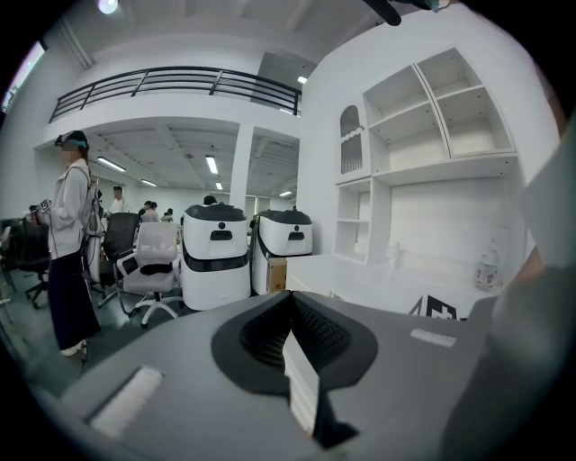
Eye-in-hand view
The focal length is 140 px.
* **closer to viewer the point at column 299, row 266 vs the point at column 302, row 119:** point at column 299, row 266
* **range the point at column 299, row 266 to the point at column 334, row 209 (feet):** 2.7
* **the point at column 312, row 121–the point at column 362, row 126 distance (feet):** 4.4
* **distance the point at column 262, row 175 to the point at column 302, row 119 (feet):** 9.0
